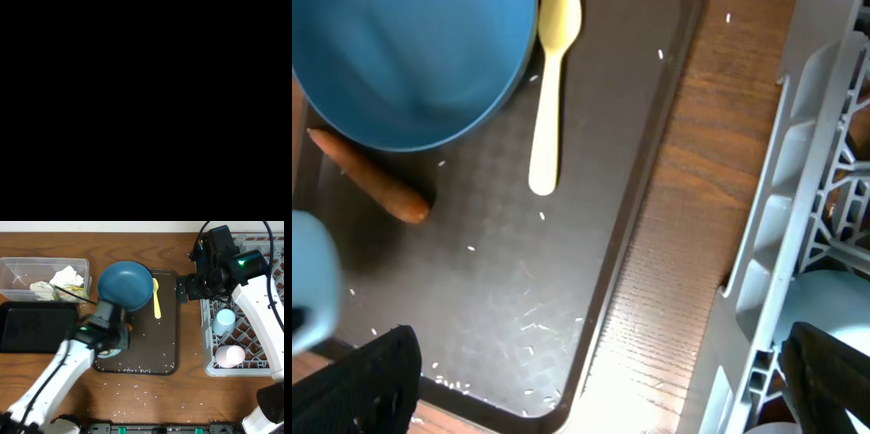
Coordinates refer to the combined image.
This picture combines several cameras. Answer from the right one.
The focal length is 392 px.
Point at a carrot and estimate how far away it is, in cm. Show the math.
Pixel: (370, 181)
Endpoints: (357, 186), (375, 162)
Apparent size = √((375 − 357)² + (186 − 162)²) = 30 px
Physical size ≈ 2.5 cm
Depth = focal length × physical size ÷ apparent size = 392 × 2.5 ÷ 30 = 32.7 cm
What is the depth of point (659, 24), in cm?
28.3
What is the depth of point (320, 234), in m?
0.28
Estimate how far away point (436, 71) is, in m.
0.32
